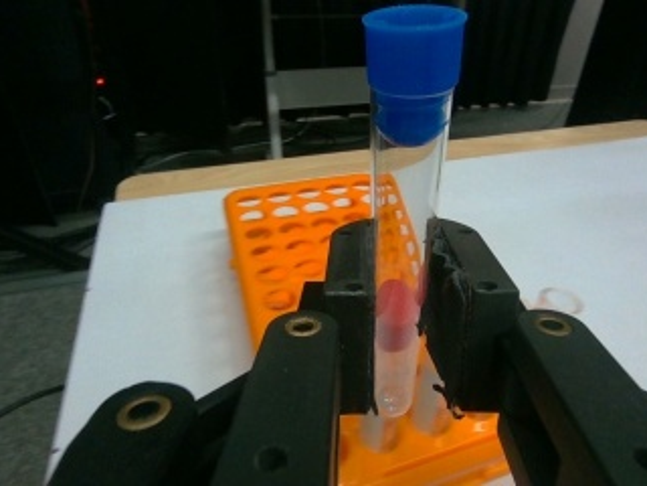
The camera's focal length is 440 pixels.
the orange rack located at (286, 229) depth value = 30.9 centimeters
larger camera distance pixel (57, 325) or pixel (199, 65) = pixel (199, 65)
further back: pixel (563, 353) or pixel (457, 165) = pixel (457, 165)
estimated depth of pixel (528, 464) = 6.5 centimeters
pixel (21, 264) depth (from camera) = 140.5 centimeters
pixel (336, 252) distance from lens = 9.0 centimeters
